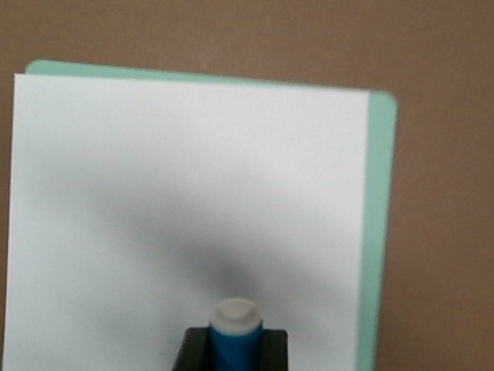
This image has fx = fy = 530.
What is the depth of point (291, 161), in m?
0.32
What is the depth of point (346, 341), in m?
0.32
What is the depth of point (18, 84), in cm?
30.8
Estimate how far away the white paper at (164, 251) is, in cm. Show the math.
Physical span ~ 20.9 cm
Endpoints: (10, 246), (360, 259)
Apparent span = sqrt((360 - 10)**2 + (259 - 246)**2) = 350 px
Depth = focal length * physical span / apparent span = 530 * 20.9 / 350 = 31.6 cm
